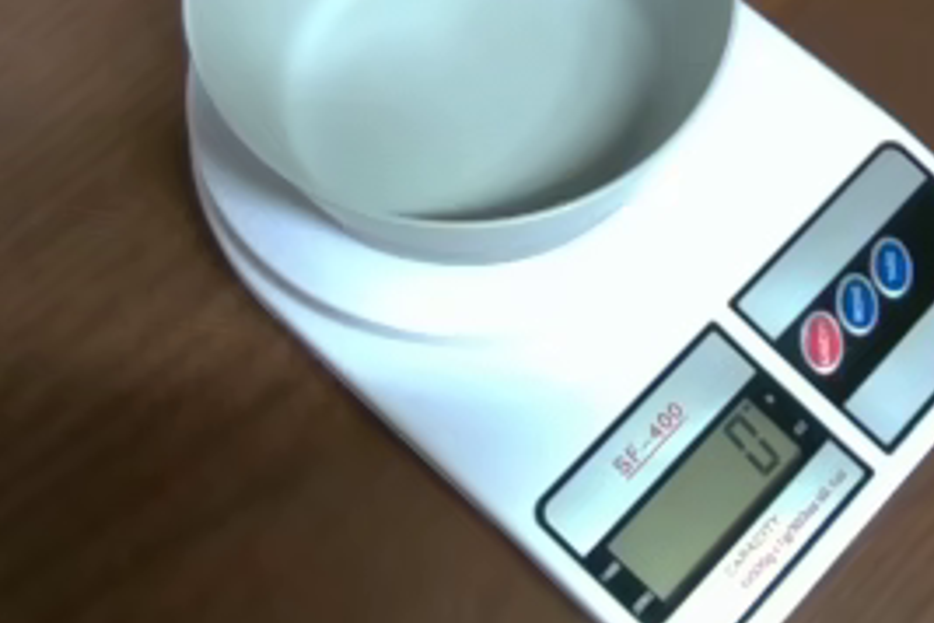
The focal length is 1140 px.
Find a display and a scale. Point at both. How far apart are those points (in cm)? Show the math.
Display: pixel (743, 460), depth: about 28.0 cm
Scale: pixel (680, 386), depth: about 28.2 cm
Gap in the image plane: about 2.4 cm
Depth gap = 28.2 - 28.0 = 0.2 cm
Total distance = sqrt(gap in the image plane^2 + depth gap^2) = sqrt(2.4^2 + 0.2^2) = 2.4 cm
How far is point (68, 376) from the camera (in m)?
0.300
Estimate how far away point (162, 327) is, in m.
0.305
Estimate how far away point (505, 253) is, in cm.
25.7
